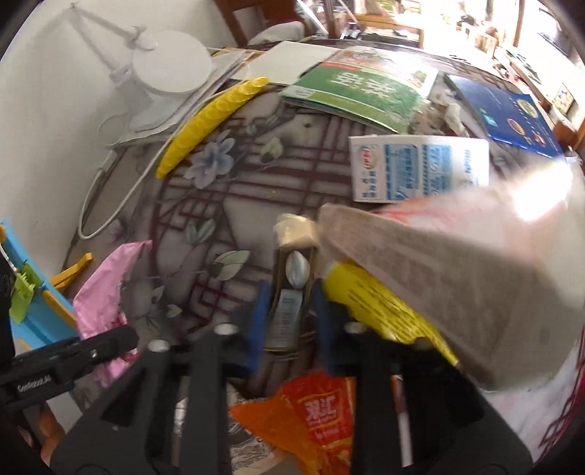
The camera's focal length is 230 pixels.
Measured from the camera, the farther of the yellow pod-shaped toy located at (x=208, y=124) and the pink wrapper located at (x=102, y=292) is the yellow pod-shaped toy.
Measured from the camera, the farther of the orange wrapper located at (x=314, y=413) and the surface at (x=155, y=265) is the surface at (x=155, y=265).
Measured from the camera, the farther of the surface at (x=190, y=356) and the surface at (x=259, y=386) is the surface at (x=259, y=386).
Measured from the camera, the farther of the surface at (x=318, y=378) and the surface at (x=297, y=61) is the surface at (x=297, y=61).
Measured from the camera, the farther of the surface at (x=445, y=189) and the surface at (x=272, y=196) is the surface at (x=272, y=196).
